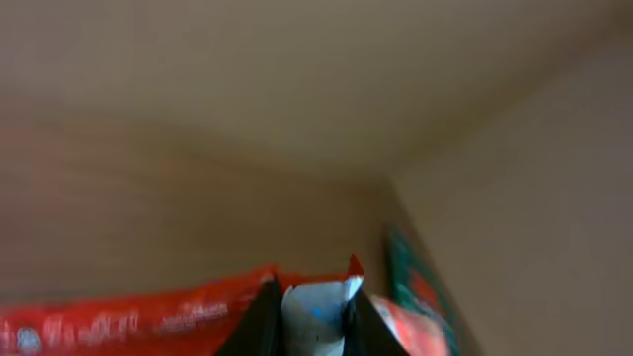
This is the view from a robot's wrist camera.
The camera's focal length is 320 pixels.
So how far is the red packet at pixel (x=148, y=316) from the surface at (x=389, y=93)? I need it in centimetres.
Straight line: 29.2 cm.
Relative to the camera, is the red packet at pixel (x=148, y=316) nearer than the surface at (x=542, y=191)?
yes
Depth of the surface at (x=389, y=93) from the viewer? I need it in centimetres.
34.2 cm or so.
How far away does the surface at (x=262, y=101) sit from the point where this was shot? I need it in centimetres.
The surface at (x=262, y=101) sits about 27.4 cm away.
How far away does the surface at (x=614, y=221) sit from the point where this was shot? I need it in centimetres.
The camera is 41.7 cm from the surface at (x=614, y=221).
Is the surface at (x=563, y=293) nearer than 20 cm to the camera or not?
no
